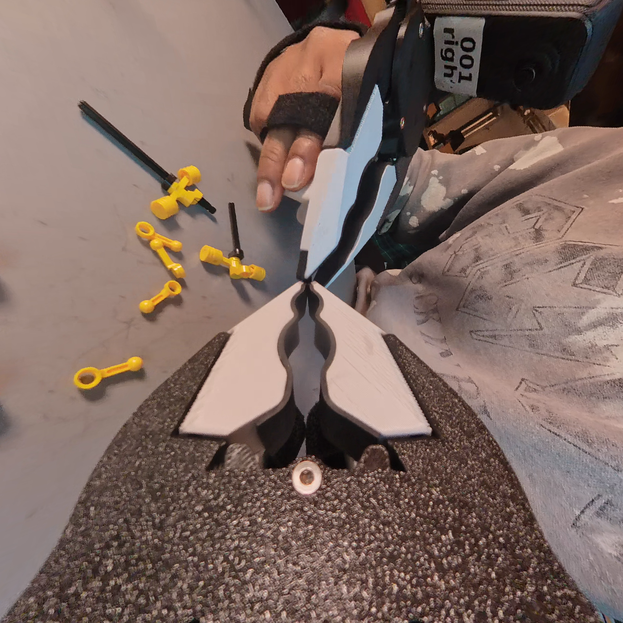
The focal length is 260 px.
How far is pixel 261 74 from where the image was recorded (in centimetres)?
19.3

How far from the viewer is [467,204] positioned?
1.050ft

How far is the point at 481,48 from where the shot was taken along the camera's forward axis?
0.140m

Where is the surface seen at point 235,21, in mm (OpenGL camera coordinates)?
(-83, 318, -286)

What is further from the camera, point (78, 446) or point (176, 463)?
point (78, 446)

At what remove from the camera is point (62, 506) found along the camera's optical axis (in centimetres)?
8.5

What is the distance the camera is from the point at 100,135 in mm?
132

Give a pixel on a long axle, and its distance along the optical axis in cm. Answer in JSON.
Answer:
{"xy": [133, 149], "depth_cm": 13.9}

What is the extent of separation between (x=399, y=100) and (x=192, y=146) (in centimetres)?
13.6

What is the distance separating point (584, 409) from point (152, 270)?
0.900 ft

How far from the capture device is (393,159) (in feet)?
0.580

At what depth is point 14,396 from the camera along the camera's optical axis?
0.085m

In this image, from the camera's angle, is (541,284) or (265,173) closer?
(265,173)

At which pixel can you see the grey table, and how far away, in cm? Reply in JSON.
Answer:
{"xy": [101, 67], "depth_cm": 14.4}

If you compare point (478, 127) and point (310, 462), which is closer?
point (310, 462)

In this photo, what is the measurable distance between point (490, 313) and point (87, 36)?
1.081 feet

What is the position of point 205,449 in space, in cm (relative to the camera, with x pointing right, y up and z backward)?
(-2.4, -3.2, -6.0)

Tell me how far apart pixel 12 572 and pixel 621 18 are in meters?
5.059

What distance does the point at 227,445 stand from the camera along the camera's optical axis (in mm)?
62
